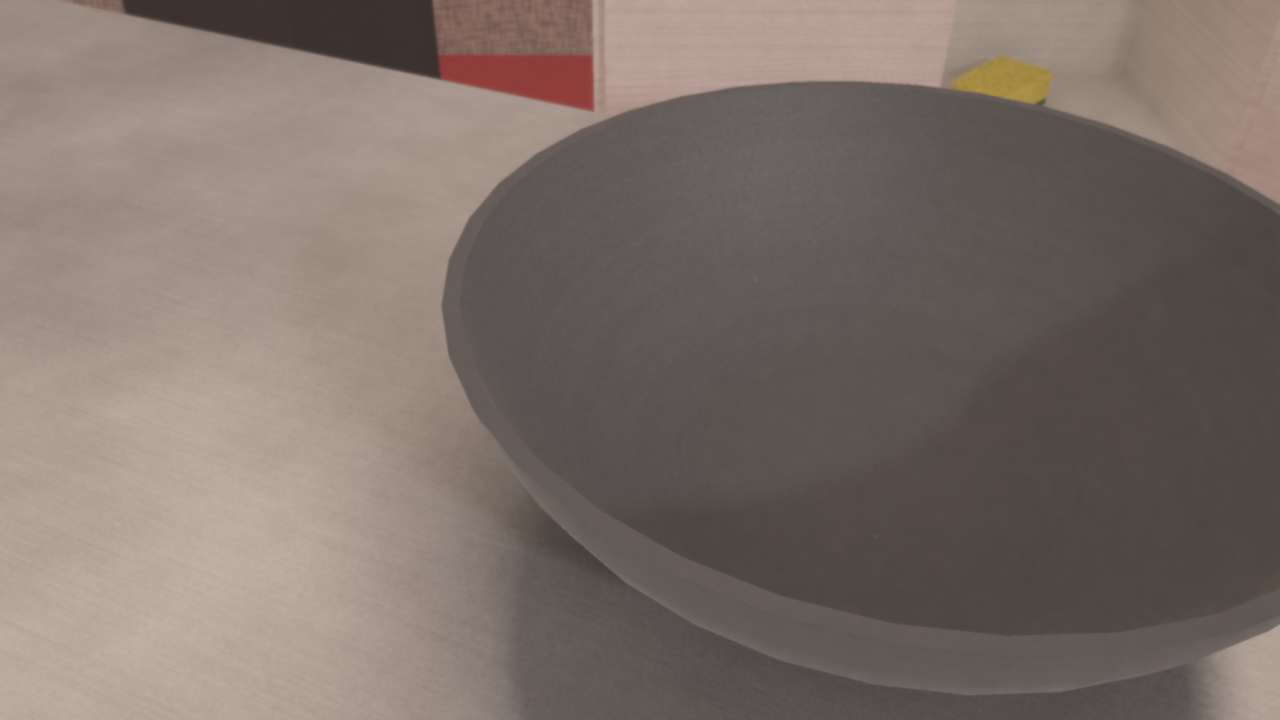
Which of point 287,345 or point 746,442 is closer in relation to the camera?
point 746,442

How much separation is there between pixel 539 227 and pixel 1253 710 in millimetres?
152

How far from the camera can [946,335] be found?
0.25 m

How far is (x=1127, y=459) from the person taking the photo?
0.702 ft

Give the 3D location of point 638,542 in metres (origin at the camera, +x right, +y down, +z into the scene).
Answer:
(0.000, 0.023, 0.143)

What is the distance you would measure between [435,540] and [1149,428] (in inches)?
5.47

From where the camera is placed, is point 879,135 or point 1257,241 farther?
point 879,135

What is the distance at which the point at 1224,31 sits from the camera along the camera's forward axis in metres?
0.97

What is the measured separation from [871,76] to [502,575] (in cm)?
77.9

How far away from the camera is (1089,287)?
239mm

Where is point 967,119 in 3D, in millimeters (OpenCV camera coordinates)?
(74, -54, 252)

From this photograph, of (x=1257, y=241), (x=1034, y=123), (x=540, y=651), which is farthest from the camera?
(x=1034, y=123)

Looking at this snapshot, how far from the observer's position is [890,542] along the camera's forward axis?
202 mm

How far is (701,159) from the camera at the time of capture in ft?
0.82

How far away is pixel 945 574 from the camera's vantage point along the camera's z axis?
19.6 centimetres

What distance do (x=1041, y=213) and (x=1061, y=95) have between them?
3.190 feet

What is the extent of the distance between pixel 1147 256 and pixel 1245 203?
0.86 inches

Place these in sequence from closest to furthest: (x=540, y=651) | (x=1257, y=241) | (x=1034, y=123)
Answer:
(x=540, y=651), (x=1257, y=241), (x=1034, y=123)

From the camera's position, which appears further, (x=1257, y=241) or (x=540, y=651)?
(x=1257, y=241)

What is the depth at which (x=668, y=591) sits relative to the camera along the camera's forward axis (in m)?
0.15

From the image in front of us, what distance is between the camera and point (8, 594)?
19.5 cm

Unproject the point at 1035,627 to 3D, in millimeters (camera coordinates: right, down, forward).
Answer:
(65, 44, 181)
